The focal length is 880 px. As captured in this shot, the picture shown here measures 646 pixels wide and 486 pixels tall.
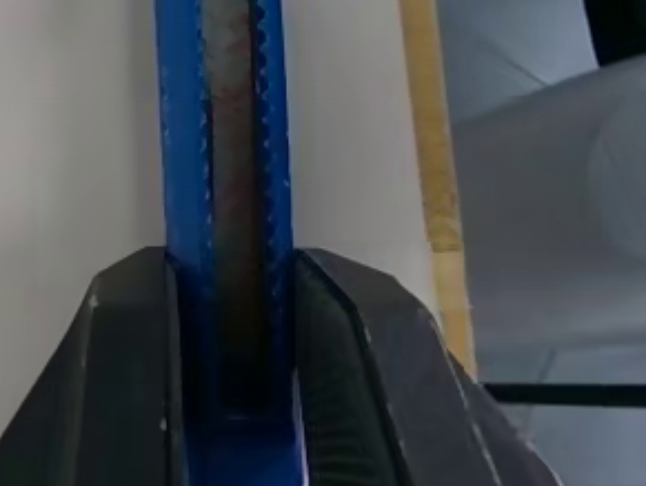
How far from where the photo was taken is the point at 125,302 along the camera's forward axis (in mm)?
80

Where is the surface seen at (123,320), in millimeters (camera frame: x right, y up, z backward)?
(-18, -7, -76)

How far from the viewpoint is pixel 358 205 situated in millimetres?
114

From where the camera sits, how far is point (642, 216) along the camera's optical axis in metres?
0.292

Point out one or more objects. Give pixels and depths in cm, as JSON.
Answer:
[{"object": "slim dark-blue cutter", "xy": [212, 5], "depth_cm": 9.6}]

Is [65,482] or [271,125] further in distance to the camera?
[271,125]

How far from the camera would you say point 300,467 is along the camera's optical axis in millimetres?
95

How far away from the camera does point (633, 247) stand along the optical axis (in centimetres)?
29.4

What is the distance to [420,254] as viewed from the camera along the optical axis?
115 millimetres

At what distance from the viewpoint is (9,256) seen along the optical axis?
0.095 metres

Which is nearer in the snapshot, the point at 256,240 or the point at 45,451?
the point at 45,451

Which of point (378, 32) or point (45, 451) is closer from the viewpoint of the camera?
point (45, 451)

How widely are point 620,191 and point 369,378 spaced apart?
0.243m

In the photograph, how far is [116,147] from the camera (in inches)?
3.92

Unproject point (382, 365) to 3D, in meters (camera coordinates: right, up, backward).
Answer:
(0.005, -0.010, -0.074)

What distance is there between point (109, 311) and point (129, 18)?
0.136 feet

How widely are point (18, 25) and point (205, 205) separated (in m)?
0.032
